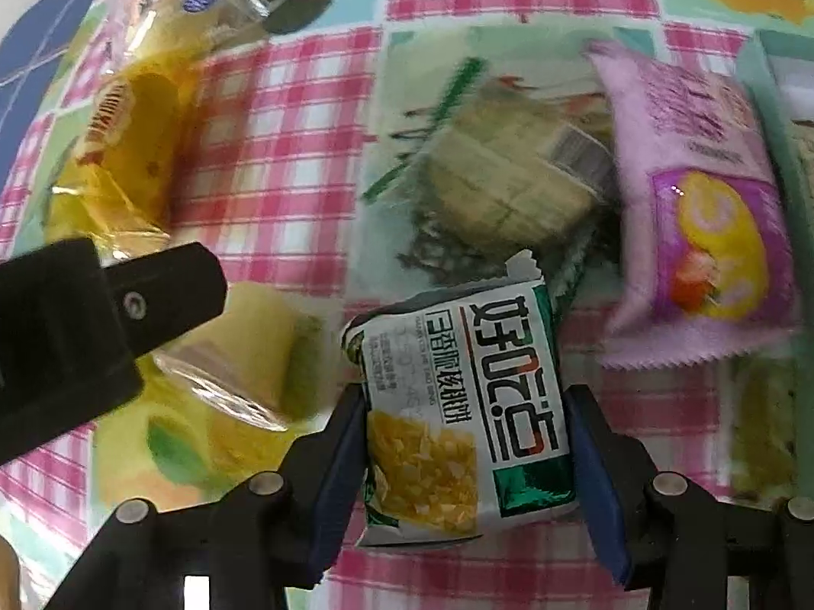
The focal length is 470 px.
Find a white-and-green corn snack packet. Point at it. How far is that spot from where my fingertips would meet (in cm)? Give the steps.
Where the fingertips would meet: pixel (464, 399), depth: about 12.9 cm
White-and-green corn snack packet: pixel (463, 405), depth: about 10.7 cm
Ahead = object depth - fingertip depth = 10.7 - 12.9 = -2.2 cm
Right of the fingertips: about -0.1 cm
Down from the fingertips: about -0.5 cm
Straight-line distance = sqrt(ahead^2 + right^2 + down^2) = sqrt((-2.2)^2 + (-0.1)^2 + (-0.5)^2) = 2.3 cm
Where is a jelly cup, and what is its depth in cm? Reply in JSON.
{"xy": [248, 352], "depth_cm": 12.0}
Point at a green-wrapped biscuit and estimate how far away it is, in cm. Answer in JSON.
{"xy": [505, 184], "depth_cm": 13.3}
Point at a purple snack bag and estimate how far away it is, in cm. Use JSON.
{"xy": [706, 220], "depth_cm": 10.3}
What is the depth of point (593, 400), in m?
0.10
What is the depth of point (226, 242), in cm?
16.3
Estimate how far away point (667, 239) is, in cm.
10.6
